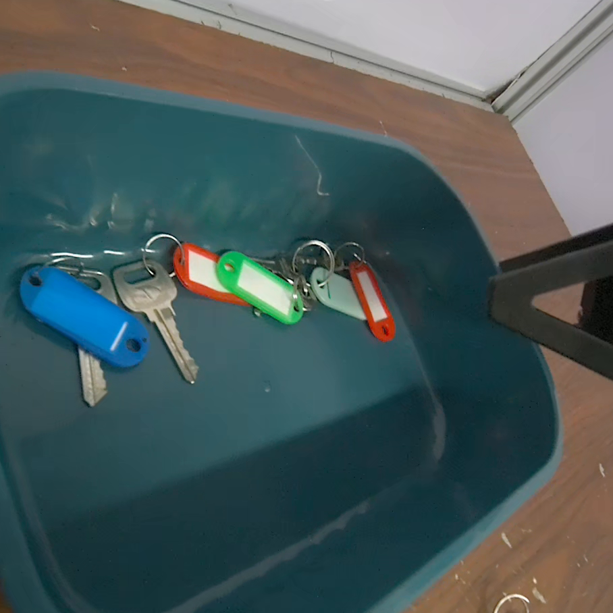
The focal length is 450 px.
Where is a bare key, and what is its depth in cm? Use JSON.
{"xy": [146, 294], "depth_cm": 19.5}
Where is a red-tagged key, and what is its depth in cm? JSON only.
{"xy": [362, 274], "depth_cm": 27.6}
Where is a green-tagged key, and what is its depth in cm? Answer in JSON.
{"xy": [267, 291], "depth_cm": 22.3}
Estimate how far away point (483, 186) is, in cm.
46.5
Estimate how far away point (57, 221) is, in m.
0.168
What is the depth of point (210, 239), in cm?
22.0
